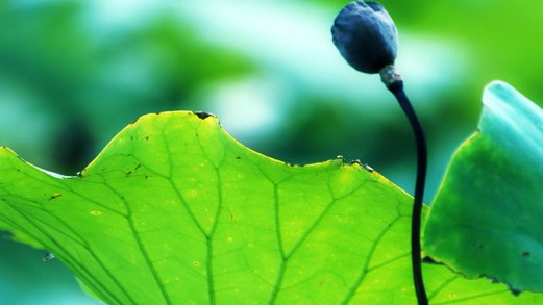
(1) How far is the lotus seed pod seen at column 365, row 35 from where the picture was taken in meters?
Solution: approx. 1.29 metres
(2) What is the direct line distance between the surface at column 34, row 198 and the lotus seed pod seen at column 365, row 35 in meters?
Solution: approx. 0.27 metres
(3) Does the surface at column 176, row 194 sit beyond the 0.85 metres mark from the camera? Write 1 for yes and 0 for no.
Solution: 1
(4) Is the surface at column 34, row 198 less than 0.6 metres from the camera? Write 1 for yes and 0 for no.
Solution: 0
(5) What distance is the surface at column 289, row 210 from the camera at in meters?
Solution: approx. 1.39 metres
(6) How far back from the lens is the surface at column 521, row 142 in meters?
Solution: approx. 1.31 metres
